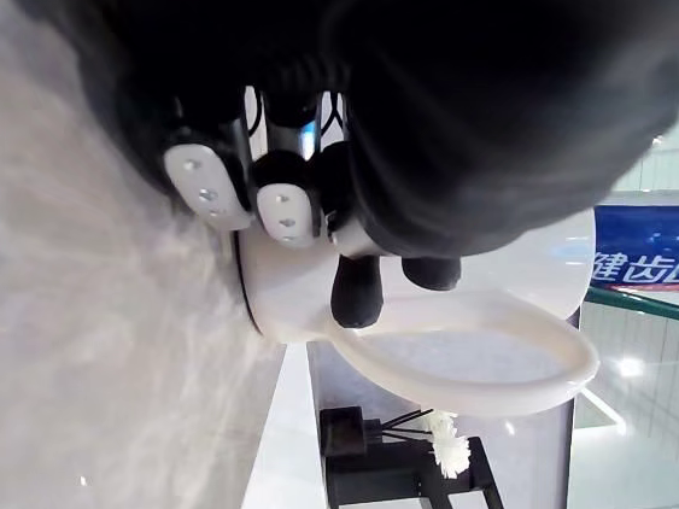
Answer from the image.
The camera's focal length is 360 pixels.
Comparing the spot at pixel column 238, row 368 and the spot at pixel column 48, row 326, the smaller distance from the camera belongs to the spot at pixel column 48, row 326.
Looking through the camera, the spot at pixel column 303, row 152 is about 11 cm away.
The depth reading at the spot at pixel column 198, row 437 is 11 cm.
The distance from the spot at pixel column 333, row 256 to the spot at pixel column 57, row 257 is 10 cm.
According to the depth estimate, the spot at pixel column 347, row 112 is 6 cm from the camera.
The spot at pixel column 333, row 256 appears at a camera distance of 15 cm.
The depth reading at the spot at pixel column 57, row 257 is 6 cm.
